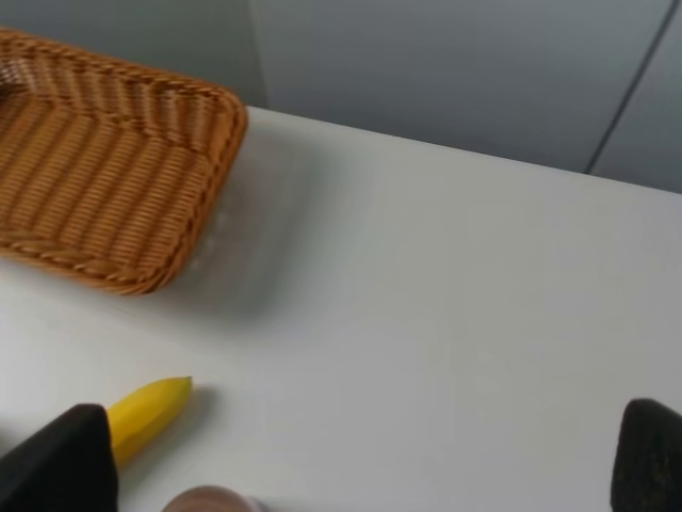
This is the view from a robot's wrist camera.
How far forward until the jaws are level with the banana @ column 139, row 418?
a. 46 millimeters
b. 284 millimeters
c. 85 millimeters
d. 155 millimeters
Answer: b. 284 millimeters
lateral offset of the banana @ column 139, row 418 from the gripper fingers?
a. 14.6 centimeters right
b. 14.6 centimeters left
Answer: b. 14.6 centimeters left
